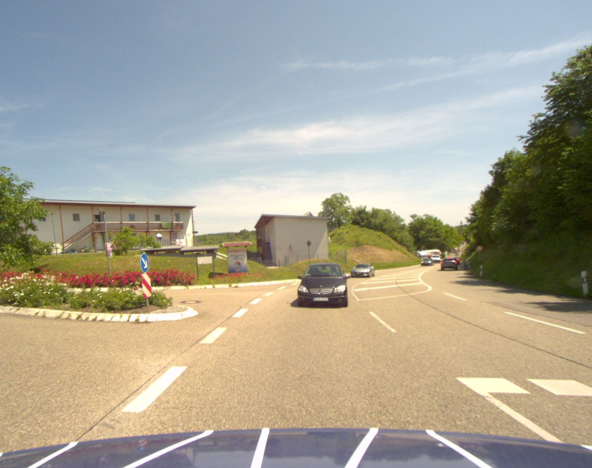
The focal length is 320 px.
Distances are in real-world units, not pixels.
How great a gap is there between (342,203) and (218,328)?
7416 centimetres

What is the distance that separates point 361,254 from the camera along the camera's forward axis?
46702 millimetres

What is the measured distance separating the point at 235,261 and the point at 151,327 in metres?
14.4

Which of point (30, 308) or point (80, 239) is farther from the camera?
point (80, 239)

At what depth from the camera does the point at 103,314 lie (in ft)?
28.5

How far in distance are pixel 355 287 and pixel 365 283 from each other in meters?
2.29

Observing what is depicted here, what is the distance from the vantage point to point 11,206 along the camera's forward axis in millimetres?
18587

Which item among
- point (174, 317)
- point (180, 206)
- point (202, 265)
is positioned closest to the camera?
point (174, 317)

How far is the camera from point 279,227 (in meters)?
41.1

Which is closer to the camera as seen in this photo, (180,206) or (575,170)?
(575,170)

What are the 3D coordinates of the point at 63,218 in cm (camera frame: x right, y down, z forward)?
(-3029, -203, 3912)

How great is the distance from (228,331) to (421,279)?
17634 millimetres

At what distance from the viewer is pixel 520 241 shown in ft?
88.6

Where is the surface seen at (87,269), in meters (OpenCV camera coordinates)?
(-14.32, 2.39, 20.36)

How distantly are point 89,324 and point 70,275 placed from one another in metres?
12.5

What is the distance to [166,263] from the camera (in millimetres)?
22344

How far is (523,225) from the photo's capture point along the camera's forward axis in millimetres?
26794

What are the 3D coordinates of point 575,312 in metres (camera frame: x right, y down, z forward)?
(7.58, 2.22, 9.41)

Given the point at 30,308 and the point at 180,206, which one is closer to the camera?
the point at 30,308

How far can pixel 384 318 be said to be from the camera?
8386 mm

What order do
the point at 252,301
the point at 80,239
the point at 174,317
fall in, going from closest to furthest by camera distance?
the point at 174,317, the point at 252,301, the point at 80,239

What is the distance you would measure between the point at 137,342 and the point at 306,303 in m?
6.02

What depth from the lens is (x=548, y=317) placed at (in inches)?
336
